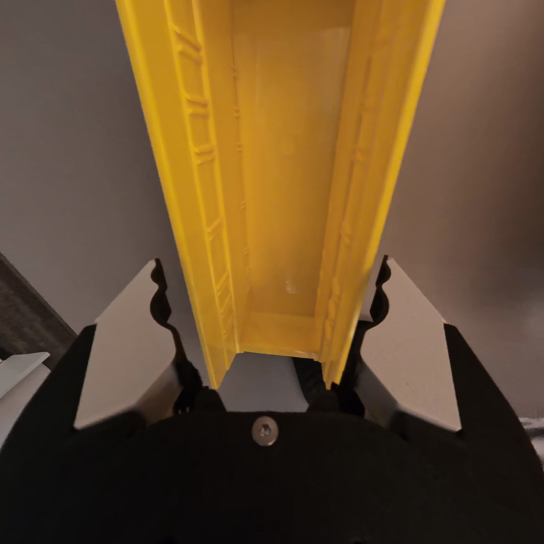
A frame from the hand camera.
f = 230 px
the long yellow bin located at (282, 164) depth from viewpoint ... 7.3 inches.
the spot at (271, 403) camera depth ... 15.3 inches.
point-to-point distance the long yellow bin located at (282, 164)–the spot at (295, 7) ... 3.4 inches.
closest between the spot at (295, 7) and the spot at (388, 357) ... The spot at (388, 357).
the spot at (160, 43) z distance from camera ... 3.6 inches.
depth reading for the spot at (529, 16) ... 5.2 inches.
